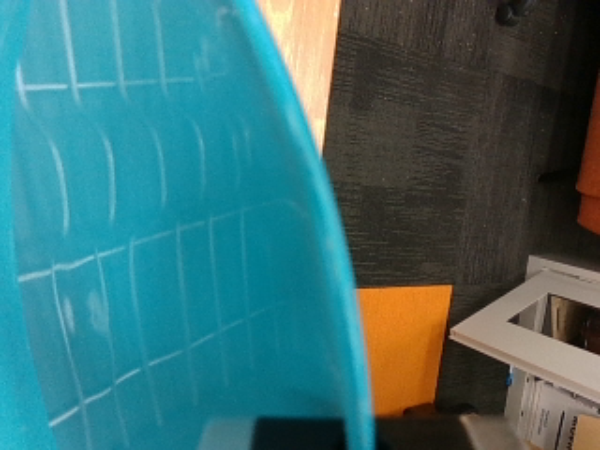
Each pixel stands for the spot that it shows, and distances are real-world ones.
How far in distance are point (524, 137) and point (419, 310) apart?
60.4 cm

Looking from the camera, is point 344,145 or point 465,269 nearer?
point 344,145

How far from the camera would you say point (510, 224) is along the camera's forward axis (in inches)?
67.91

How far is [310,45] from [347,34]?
0.94 meters

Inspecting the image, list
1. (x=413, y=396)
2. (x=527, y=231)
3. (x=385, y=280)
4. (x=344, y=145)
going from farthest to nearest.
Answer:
(x=527, y=231) > (x=413, y=396) > (x=385, y=280) > (x=344, y=145)

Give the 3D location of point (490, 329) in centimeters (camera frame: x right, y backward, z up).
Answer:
(48.6, -155.2, -28.3)

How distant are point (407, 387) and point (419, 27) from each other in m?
0.95

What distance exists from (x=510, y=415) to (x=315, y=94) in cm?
176.3

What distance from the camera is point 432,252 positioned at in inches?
61.04

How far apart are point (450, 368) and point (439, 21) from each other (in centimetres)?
96.4

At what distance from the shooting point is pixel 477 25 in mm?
1504

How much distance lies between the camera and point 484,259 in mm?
1685

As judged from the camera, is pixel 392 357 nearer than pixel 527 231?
Yes

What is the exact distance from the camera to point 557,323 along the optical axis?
181.2 centimetres

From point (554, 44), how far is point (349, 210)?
2.825 feet

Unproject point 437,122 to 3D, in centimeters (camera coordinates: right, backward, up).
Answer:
(33.0, -148.1, 26.1)

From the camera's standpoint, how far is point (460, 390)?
5.675ft

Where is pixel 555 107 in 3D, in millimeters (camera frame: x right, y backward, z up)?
(746, -1752, 352)

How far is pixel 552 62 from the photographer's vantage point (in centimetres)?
170.4

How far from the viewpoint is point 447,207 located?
155.5cm

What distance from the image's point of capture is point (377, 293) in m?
1.46

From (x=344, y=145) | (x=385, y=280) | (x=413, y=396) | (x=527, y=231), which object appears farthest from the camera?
(x=527, y=231)
